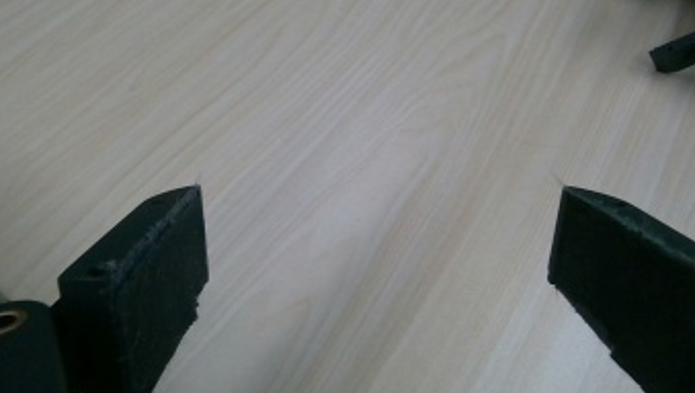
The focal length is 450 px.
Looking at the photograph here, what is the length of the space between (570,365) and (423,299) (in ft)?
0.25

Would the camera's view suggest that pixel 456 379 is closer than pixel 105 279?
No

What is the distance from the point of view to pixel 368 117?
0.29 metres

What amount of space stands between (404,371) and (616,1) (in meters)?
0.33

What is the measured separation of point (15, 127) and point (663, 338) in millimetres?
338

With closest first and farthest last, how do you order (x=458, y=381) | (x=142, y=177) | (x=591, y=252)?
(x=591, y=252), (x=458, y=381), (x=142, y=177)

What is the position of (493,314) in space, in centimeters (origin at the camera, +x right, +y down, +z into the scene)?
(7.4, 6.0, 23.0)

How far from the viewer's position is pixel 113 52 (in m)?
0.31

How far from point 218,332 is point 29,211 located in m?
0.13

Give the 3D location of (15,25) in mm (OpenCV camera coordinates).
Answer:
(-247, -127, 320)

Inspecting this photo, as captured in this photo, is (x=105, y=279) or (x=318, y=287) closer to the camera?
(x=105, y=279)

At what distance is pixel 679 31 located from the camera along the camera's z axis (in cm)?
33.3

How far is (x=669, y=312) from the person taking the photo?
6.9 cm

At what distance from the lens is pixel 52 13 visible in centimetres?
32.7

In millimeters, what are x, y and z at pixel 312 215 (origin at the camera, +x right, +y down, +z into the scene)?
(-20, 11, 252)

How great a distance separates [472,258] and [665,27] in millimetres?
255

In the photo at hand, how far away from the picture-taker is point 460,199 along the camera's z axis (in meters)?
0.26

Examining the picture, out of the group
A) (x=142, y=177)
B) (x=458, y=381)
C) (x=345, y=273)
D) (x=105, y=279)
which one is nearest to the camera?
(x=105, y=279)

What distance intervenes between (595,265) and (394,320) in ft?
0.50

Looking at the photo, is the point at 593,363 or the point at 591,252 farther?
the point at 593,363

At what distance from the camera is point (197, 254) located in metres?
0.09

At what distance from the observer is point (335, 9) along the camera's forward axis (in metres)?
0.34

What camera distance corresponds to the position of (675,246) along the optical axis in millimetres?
70
